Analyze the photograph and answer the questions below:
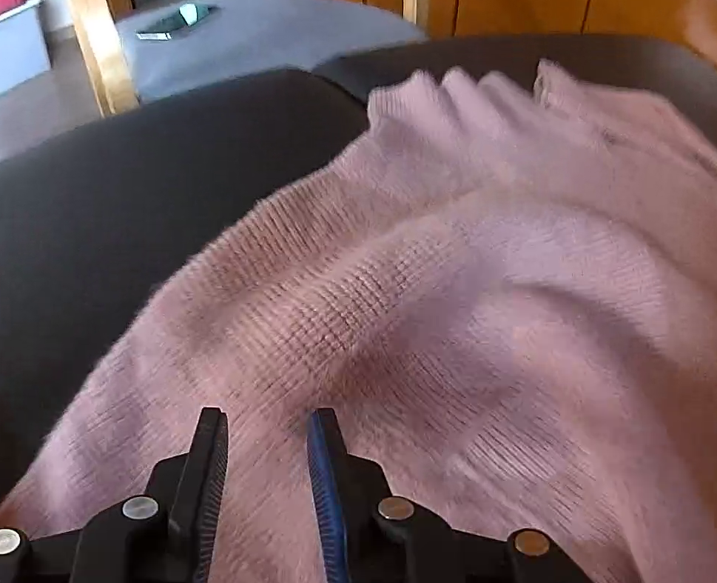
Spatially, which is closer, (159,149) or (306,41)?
(159,149)

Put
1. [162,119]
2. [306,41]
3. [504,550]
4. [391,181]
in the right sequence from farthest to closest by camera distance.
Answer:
[306,41]
[162,119]
[391,181]
[504,550]

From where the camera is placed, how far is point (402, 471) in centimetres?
14.9

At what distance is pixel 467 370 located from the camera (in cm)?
17.5

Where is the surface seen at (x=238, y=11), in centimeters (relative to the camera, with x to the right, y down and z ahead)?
(-17.9, -47.3, 64.2)

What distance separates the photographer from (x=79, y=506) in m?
0.125

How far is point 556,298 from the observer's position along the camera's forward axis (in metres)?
0.188

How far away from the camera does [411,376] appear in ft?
0.562

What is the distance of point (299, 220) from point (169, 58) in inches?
18.81

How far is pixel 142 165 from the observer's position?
0.807ft

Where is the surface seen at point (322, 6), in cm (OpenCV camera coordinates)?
(-3.8, -48.3, 66.5)

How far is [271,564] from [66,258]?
17.8 centimetres

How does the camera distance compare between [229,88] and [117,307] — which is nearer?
[117,307]

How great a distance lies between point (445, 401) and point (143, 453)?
0.113m

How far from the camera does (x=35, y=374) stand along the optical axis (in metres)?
0.159

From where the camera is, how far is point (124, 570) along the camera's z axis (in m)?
0.055

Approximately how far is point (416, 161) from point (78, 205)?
0.194m
